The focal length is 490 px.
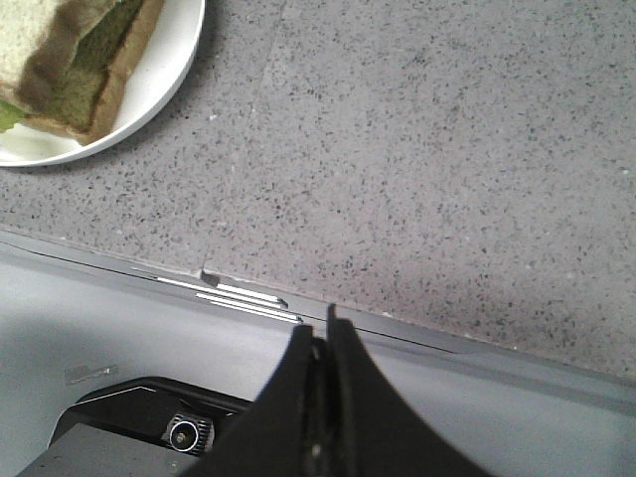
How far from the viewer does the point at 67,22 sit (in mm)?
224

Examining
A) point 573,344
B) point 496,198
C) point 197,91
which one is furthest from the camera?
point 197,91

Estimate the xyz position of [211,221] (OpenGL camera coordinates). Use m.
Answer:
(-0.054, 0.003, -0.257)

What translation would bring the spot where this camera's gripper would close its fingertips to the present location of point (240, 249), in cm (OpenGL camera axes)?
(-4.1, 2.0, -13.5)

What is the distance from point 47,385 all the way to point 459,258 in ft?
3.039

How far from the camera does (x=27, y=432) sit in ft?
2.974

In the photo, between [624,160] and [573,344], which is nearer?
[573,344]

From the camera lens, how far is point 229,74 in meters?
0.279

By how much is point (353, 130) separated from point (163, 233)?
4.52 inches

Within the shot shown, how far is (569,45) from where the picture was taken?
0.274 m

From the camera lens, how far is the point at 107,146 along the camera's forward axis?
25.7cm

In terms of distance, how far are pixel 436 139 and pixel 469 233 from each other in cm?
5.3

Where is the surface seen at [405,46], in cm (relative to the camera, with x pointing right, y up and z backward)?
(5.2, 10.3, -27.9)

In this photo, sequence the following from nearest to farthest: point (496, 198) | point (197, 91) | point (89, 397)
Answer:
1. point (496, 198)
2. point (197, 91)
3. point (89, 397)

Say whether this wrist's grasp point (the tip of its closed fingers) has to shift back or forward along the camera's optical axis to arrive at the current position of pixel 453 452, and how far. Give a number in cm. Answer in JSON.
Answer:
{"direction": "back", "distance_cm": 5.2}

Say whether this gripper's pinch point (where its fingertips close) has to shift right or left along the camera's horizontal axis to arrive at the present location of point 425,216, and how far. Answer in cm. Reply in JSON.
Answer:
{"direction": "right", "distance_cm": 5.4}

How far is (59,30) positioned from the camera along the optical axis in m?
0.221

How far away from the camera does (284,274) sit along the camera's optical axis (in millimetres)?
247

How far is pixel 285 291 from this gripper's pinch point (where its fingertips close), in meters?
0.130

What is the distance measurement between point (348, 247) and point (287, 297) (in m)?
0.043

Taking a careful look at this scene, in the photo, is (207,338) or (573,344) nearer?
(573,344)

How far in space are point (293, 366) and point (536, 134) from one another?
0.222 meters

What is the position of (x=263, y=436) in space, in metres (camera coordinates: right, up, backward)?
(-0.007, -0.030, -0.070)

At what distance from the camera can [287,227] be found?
25.4cm

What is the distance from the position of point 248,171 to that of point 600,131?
187 millimetres

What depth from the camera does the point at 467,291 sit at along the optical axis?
0.790 ft

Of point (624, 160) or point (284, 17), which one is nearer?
point (624, 160)
